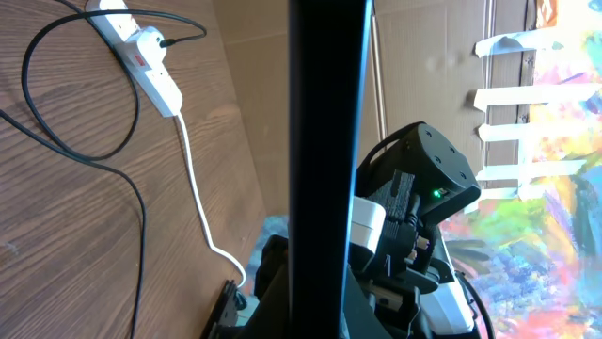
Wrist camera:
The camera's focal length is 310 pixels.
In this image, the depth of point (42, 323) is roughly 31.2 centimetres.
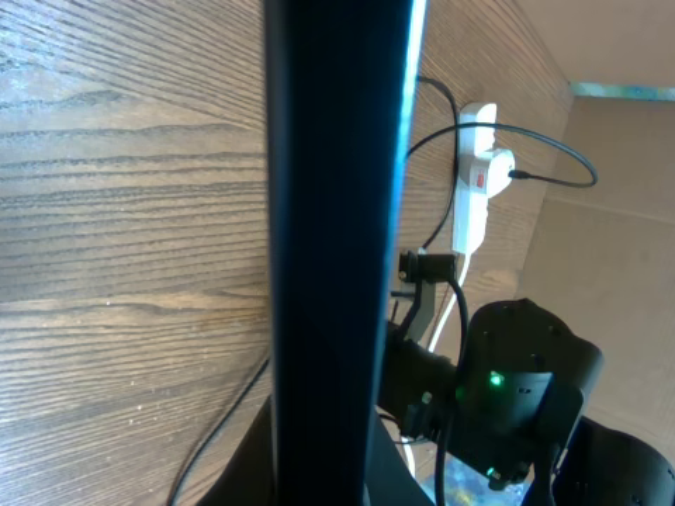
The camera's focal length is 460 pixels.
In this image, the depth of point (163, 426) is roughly 33.1 centimetres.
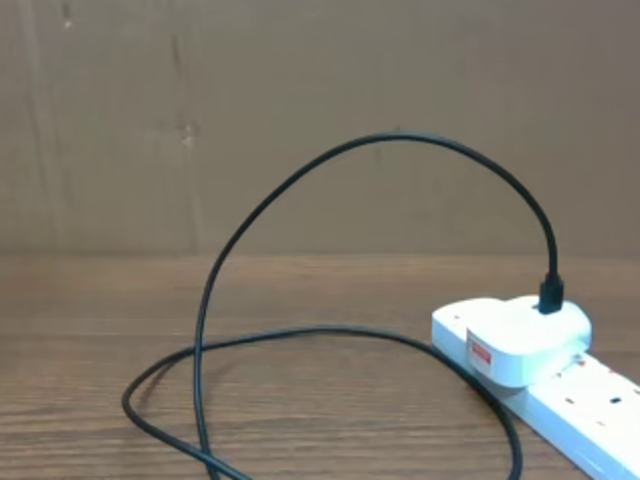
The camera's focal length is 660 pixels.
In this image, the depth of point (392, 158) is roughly 59.7 centimetres.
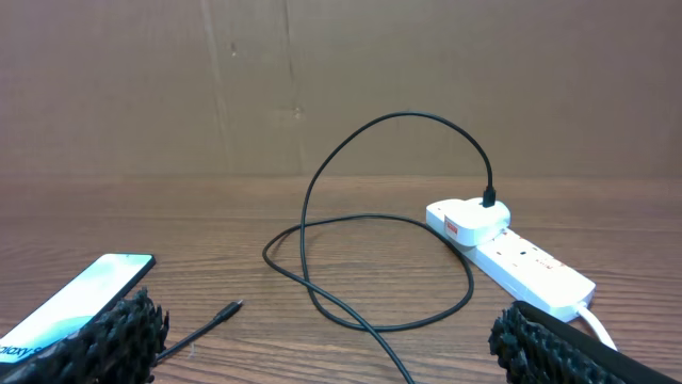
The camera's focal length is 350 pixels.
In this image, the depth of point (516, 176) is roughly 58.4 centimetres.
